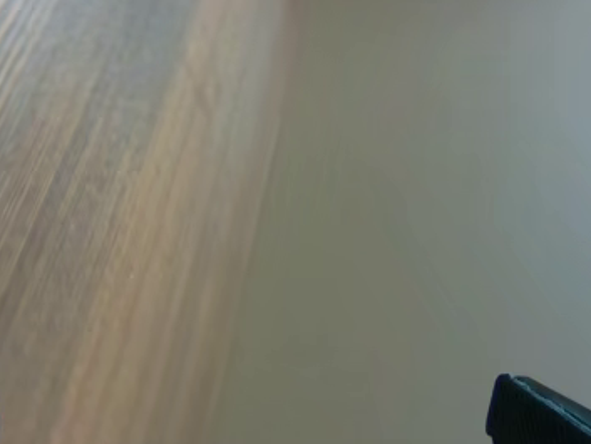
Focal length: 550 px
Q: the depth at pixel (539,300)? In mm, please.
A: 655
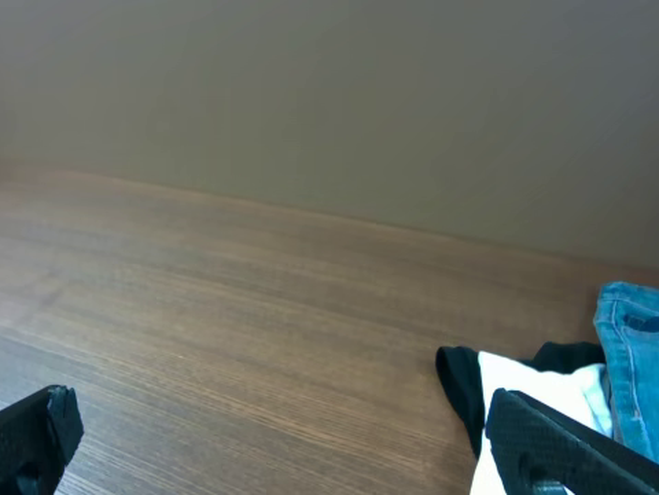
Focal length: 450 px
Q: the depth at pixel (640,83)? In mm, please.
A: 481
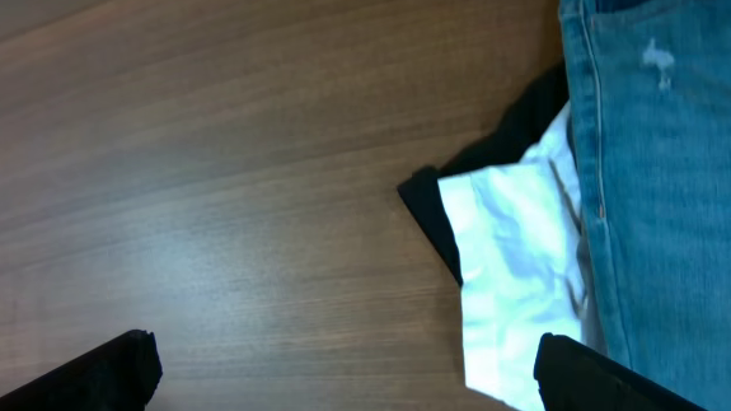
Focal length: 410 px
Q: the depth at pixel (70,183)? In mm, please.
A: 400
